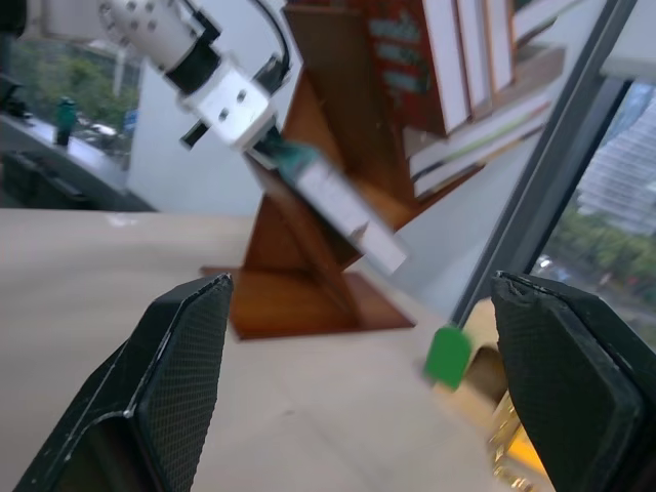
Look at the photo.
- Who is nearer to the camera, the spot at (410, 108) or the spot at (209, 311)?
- the spot at (209, 311)
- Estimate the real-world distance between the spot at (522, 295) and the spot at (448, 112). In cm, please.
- 28.9 centimeters
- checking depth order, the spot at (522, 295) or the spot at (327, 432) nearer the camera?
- the spot at (522, 295)
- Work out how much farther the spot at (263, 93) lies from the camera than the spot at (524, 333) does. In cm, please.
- 23.9 centimeters
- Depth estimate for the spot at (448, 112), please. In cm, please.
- 34.2 centimeters
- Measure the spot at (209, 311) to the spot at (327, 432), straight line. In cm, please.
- 31.3 centimeters
